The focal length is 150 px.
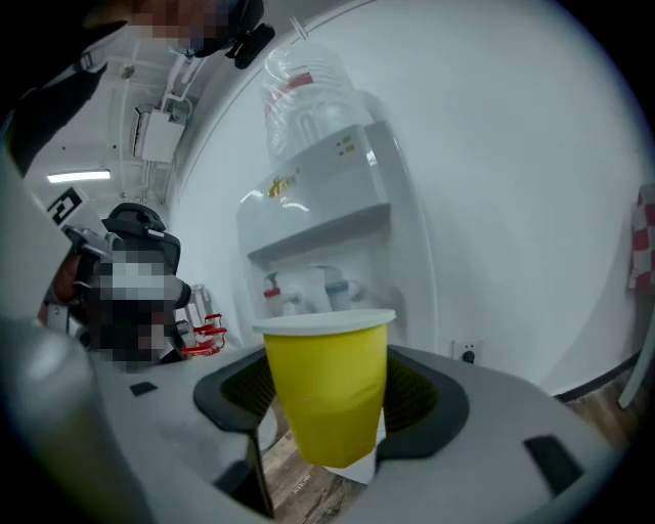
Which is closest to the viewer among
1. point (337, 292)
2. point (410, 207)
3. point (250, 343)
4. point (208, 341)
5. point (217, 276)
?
point (410, 207)

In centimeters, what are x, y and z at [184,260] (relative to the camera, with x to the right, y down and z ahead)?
(-192.0, -5.2, 163.6)

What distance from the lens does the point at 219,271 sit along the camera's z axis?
98.2 centimetres

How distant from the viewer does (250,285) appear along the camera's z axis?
0.264 metres

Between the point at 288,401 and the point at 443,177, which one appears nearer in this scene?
the point at 288,401

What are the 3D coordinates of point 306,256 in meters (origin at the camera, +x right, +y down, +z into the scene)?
(-0.031, -0.012, 0.224)

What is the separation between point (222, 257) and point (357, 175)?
1.085 m

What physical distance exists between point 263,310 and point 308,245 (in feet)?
0.493

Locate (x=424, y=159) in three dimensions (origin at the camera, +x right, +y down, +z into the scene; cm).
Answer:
(24.3, -26.6, 31.0)

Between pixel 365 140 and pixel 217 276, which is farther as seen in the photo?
pixel 217 276

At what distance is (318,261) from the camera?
0.704 feet

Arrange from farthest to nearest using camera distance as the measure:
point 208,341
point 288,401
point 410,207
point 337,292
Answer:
point 208,341 → point 337,292 → point 410,207 → point 288,401

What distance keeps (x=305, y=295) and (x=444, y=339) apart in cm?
39.4

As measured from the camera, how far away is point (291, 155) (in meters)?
0.268

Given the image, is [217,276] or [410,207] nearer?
[410,207]

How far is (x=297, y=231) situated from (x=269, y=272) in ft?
0.397

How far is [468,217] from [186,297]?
511 mm

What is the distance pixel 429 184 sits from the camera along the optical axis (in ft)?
1.038

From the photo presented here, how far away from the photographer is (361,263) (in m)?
0.182

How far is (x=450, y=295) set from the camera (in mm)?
322

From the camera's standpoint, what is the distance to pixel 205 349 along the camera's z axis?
0.382 m

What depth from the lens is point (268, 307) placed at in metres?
0.207

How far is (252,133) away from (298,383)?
3.428 feet
